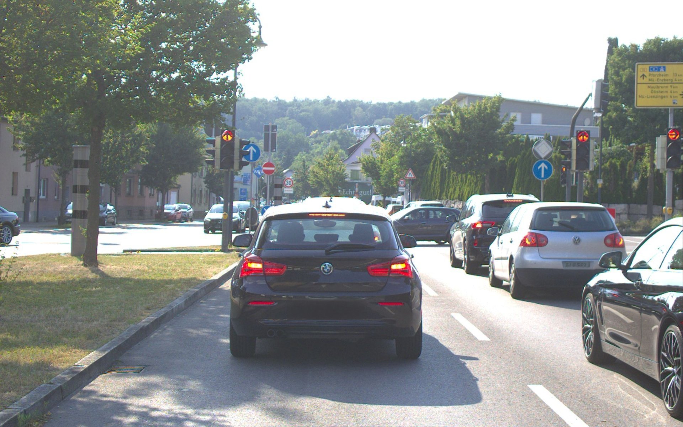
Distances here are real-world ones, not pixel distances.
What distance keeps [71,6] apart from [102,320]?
11.7ft

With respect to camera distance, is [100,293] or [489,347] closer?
[489,347]

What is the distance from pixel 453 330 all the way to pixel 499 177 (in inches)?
2177

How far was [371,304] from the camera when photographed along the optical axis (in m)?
10.5

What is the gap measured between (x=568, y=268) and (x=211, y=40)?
26.8ft

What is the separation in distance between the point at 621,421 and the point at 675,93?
26903mm

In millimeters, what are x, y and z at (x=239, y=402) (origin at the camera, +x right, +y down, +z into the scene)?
(-733, 1413, 8989)

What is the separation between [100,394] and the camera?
30.3 ft

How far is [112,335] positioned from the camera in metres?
12.1

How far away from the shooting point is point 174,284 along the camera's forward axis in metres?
19.0

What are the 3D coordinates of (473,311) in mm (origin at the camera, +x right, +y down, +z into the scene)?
(1810, 1375, 16476)

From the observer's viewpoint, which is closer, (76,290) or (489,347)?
(489,347)

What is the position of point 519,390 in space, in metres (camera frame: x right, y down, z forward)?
(1.44, 1.44, 9.75)

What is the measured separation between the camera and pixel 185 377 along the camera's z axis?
10268mm

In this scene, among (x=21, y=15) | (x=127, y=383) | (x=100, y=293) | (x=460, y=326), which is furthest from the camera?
(x=100, y=293)

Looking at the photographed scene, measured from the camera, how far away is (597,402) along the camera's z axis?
362 inches

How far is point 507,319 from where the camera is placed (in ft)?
50.5

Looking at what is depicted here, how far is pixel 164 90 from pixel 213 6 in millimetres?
2071

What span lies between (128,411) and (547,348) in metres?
5.29

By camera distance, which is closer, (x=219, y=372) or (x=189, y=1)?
(x=219, y=372)

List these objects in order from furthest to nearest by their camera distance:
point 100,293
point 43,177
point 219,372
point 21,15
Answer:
point 43,177 → point 100,293 → point 21,15 → point 219,372

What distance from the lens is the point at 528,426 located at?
812 cm

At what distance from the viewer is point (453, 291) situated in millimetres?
19769
